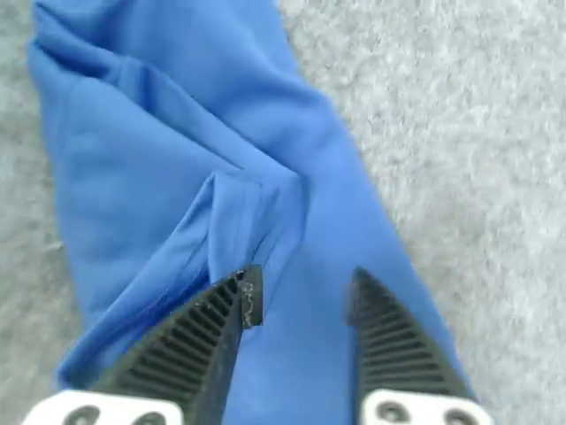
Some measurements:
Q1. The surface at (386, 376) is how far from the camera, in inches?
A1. The surface at (386, 376) sits about 3.4 inches away.

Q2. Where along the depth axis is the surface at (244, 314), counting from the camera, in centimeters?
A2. 12.1 centimeters from the camera.

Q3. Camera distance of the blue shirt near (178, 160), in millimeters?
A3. Estimated at 144 millimeters.

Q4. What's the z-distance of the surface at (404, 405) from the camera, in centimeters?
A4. 7.3 centimeters from the camera.

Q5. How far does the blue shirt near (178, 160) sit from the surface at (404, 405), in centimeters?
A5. Around 10.8 centimeters, point to point.

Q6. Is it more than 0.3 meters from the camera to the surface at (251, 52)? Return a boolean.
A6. false

